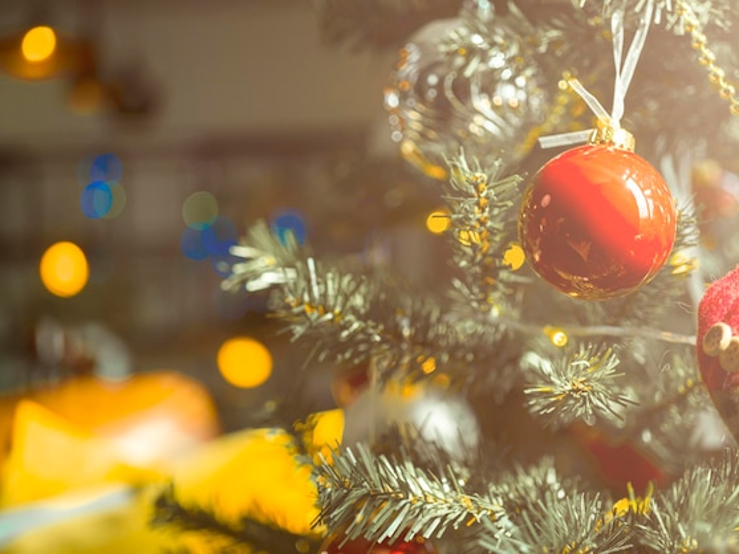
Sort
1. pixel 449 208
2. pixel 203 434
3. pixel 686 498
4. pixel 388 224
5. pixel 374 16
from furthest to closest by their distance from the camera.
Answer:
pixel 203 434 > pixel 388 224 > pixel 374 16 > pixel 449 208 > pixel 686 498

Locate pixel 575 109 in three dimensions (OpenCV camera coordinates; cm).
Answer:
(14, -11, 56)

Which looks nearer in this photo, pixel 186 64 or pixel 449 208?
pixel 449 208

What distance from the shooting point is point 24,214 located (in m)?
5.80

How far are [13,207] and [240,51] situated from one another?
1.95 meters

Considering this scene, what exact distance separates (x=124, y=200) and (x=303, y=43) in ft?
5.32

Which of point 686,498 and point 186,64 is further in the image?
point 186,64

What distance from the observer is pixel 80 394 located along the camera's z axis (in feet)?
6.03

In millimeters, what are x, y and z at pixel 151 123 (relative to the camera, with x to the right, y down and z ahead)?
(-1426, -1005, 5489)

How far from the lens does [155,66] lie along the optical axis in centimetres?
544

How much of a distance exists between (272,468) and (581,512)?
71 centimetres

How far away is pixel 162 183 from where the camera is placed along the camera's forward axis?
5.67 metres

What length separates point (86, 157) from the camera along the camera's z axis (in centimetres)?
569

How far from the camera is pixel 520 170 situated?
48cm

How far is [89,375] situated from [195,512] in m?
1.98

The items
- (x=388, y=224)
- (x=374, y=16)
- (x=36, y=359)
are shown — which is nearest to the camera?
(x=374, y=16)

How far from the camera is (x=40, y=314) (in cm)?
457

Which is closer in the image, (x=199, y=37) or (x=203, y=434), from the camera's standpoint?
(x=203, y=434)

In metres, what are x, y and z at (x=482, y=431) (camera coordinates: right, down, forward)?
(0.09, 0.13, 0.70)

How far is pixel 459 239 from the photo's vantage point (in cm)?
49

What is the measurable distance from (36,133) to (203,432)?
4.47 metres

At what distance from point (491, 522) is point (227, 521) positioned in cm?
29

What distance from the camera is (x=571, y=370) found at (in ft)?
1.38
